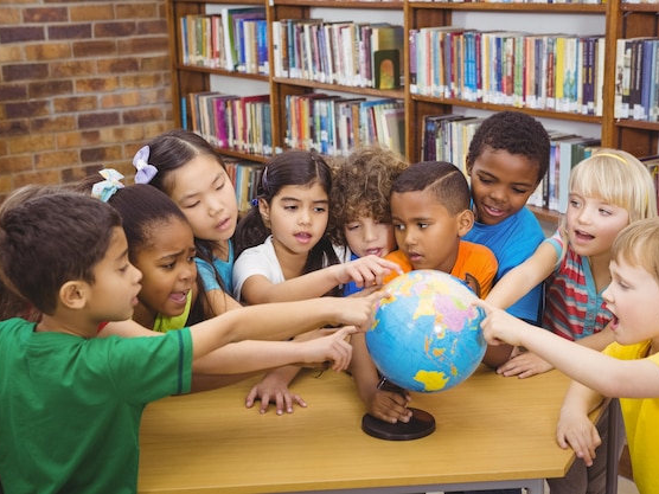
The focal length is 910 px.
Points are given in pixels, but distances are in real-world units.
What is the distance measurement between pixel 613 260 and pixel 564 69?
2.33 m

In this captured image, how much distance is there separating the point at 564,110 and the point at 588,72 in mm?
229

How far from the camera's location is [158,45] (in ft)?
22.7

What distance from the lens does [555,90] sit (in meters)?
4.39

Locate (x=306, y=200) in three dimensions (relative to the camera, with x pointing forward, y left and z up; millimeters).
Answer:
(2777, 70, 140)

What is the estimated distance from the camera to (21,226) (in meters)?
1.98

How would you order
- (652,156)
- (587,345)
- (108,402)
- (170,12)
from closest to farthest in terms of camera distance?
(108,402), (587,345), (652,156), (170,12)

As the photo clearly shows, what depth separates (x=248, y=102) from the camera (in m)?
6.43

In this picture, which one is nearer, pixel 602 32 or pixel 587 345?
pixel 587 345

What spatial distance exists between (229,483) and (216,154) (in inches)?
46.9

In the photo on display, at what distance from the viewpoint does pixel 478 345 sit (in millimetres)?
2104

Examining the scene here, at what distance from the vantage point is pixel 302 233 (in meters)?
2.78

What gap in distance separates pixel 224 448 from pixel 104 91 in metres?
4.95

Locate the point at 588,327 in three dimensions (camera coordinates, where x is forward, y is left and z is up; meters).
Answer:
(2.73, -0.78, -0.24)

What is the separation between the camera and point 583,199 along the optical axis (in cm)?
263

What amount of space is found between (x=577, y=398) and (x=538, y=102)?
98.0 inches

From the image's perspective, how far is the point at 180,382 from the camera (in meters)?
1.94

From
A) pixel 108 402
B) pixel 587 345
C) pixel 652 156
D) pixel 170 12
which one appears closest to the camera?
pixel 108 402

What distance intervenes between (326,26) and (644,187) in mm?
3340

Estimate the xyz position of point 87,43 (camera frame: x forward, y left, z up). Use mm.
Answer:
(6539, 1725, 1451)

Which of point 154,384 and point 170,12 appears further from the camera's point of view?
point 170,12

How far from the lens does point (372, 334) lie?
2139 millimetres

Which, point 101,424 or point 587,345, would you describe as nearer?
point 101,424
